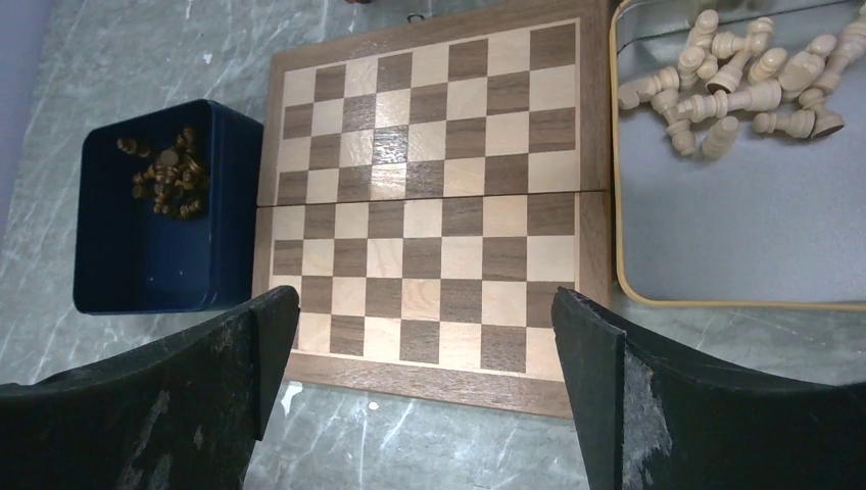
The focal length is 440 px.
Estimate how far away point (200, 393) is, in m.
0.091
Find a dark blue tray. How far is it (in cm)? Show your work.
Pixel: (160, 264)
Edge pixels: (161, 312), (174, 106)
Span in pixels = sqrt((174 - 161)**2 + (312 - 106)**2) = 206 px
Real span ~ 20.9 cm
Distance = focal length * real span / span in pixels = 440 * 20.9 / 206 = 44.6 cm
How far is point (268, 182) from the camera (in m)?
0.387
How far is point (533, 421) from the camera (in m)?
0.307
